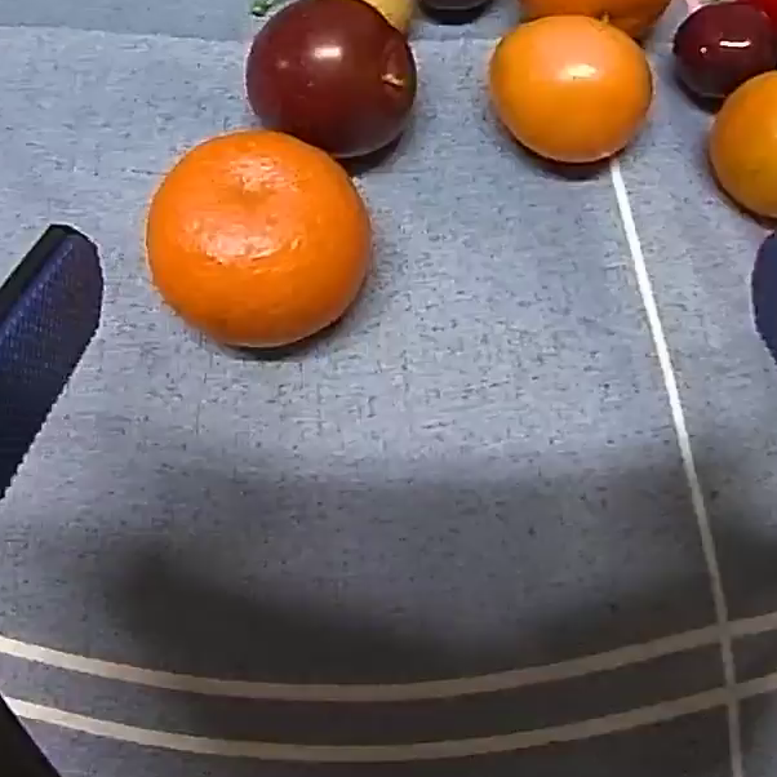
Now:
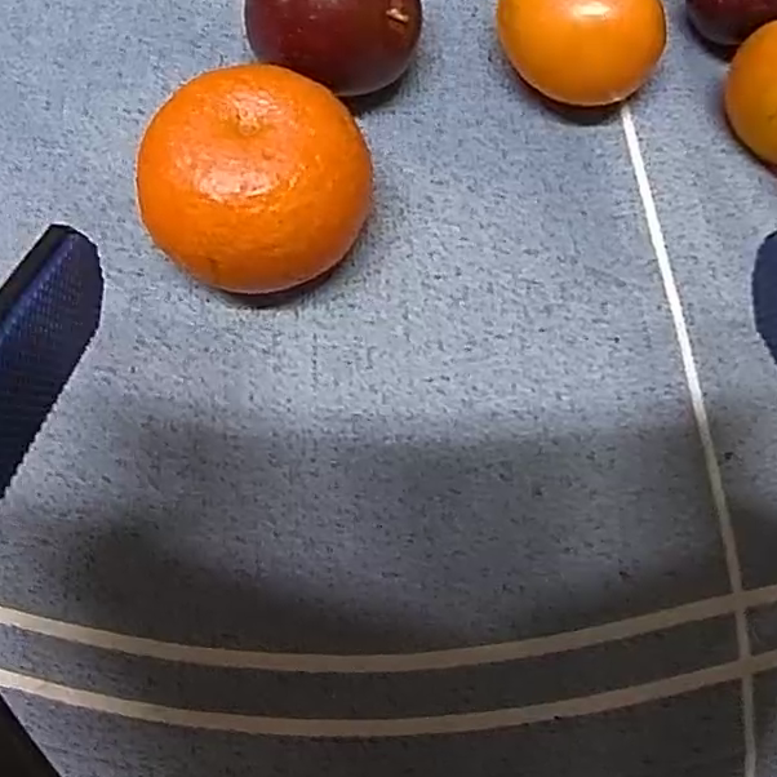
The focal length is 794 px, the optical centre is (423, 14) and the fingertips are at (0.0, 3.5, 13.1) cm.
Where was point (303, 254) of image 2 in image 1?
[306, 311]
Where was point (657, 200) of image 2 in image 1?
[646, 251]
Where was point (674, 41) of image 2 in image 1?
[662, 97]
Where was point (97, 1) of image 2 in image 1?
[105, 64]
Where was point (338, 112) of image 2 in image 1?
[337, 176]
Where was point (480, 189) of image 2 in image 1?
[476, 244]
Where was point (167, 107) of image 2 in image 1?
[174, 172]
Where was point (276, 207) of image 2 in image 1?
[279, 268]
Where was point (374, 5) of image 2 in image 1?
[371, 71]
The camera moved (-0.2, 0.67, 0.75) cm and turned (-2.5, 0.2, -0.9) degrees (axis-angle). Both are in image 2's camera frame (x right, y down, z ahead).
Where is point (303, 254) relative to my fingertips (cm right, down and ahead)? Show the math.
Same point in image 1: (306, 311)
Lens distortion: too large to triangulate
Depth by eye ≈ 13.4 cm
Right of the camera ≈ -2.1 cm
Down from the camera ≈ 4.2 cm
From the fingertips = (right, down, depth) − fingertips = (-2.1, 4.2, 13.4) − (0.0, 3.5, 13.1) = (-2.1, 0.7, 0.3) cm
Would the fingertips close on that exact spot? maybe
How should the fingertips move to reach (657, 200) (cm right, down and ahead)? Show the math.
Same point in image 1: (646, 251)
Lens distortion: significant, but it mostly cancels in the depth
Without the rotation = (646, 251) rotated by (2.5, -0.2, 0.9) degrees = (637, 217)
Parallax in x = 637 − 657 = -20 px
Pixels from centre = 637 − 423 = 214 px
Depth = (focal length × move right − pixels from centre × move ahead) / parallax = (794 × (-0.2) − 214 × 0.75) / (-20) = (-158.8 − 160.5) / (-20) = -319.3 / (-20) = 16.0 cm
Right of the camera ≈ 4.9 cm
Down from the camera ≈ 3.9 cm
From the fingertips = (right, down, depth) − fingertips = (4.9, 3.9, 16.0) − (0.0, 3.5, 13.1) = (4.9, 0.4, 2.9) cm
Would the fingertips close on that exact spot? no
